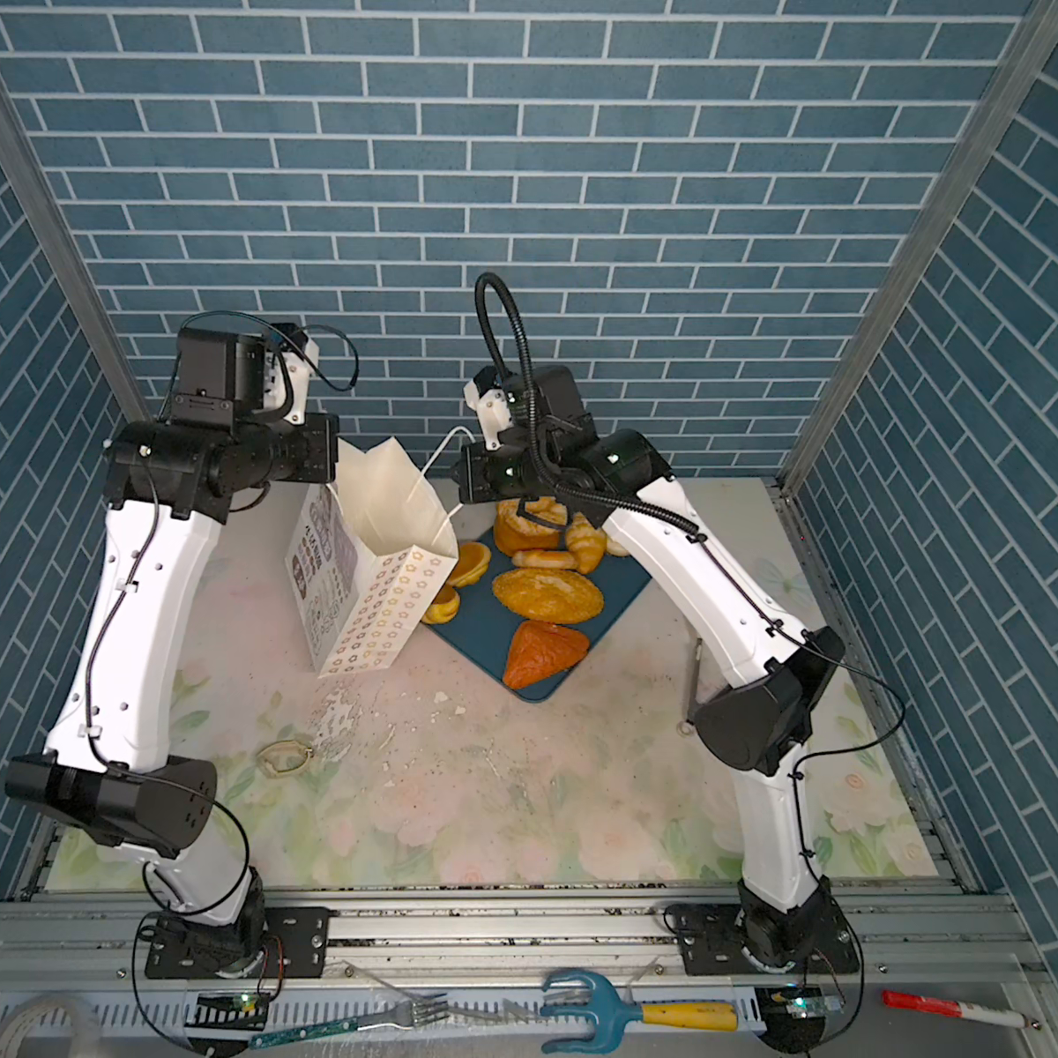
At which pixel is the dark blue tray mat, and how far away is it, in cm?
(517, 625), 101.6 cm
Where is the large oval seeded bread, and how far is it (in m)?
(521, 592), 1.018 m
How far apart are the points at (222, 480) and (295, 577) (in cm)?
51.7
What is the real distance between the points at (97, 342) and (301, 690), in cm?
63.4
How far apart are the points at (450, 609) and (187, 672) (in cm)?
41.3
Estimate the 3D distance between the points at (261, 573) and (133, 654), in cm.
69.3
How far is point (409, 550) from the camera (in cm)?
76.2
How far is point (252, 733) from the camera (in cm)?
92.6
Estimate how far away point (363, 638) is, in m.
0.876
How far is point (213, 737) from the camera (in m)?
0.924
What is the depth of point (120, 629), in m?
0.434
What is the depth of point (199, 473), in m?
0.451
